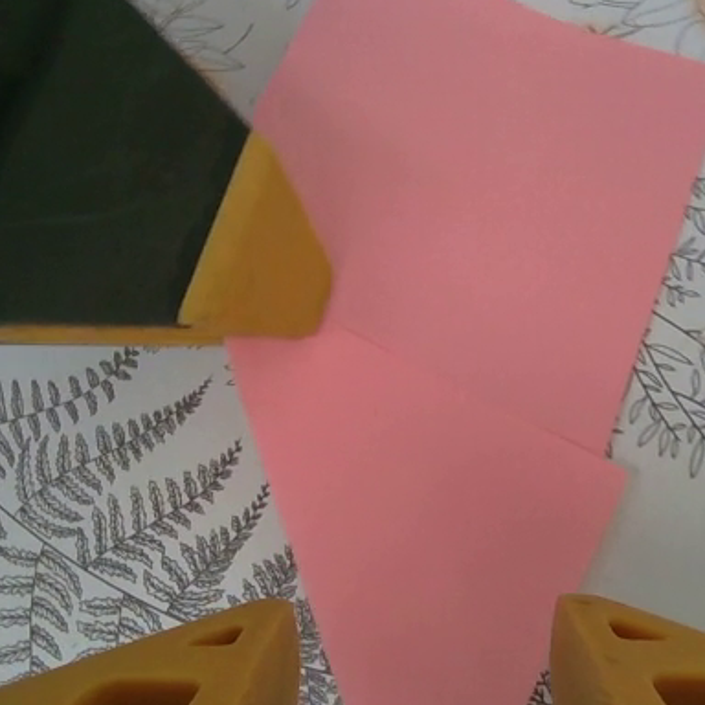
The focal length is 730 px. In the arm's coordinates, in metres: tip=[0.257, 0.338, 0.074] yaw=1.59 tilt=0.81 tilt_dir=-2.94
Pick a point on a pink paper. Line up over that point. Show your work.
Pink paper: at (441, 518)
Spot straight below the gripper: (478, 629)
Error right in the image ≈ -0.008 m
Error up in the image ≈ 0.023 m
Image right, in the arm's axes = (cos(yaw), sin(yaw)) = (cos(1.59), sin(1.59)) = (-0.019, 1.000)
Image up, in the arm's axes = (-sin(yaw), cos(yaw)) = (-1.000, -0.019)
Move = error right * image right + error up * image up = -0.008 * (-0.019, 1.000) + 0.023 * (-1.000, -0.019) = (-0.023, -0.008) m
New position = tip + move = (0.257, 0.338) + (-0.023, -0.008) = (0.234, 0.330) m
Length of the move = sqrt((-0.023)^2 + (-0.008)^2) = 0.024 m
Lined up before moving (within 0.02 m)? 0.024 >= 0.02, so no
